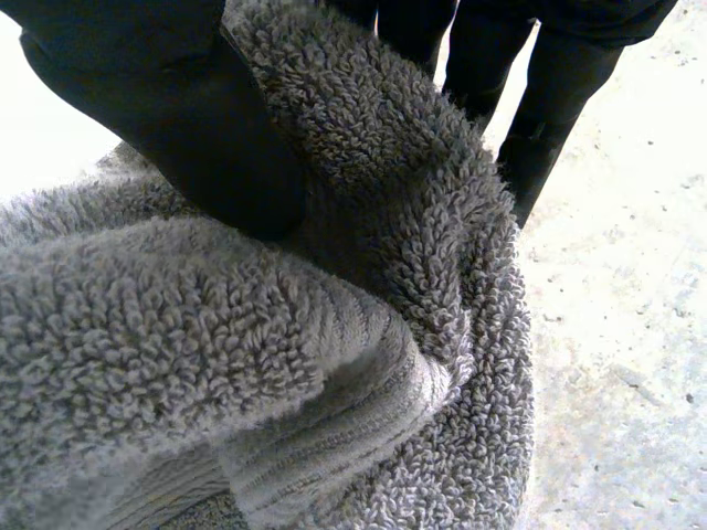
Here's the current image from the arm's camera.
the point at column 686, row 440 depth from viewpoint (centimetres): 55.4
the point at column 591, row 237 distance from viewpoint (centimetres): 65.7
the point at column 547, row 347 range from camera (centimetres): 62.9
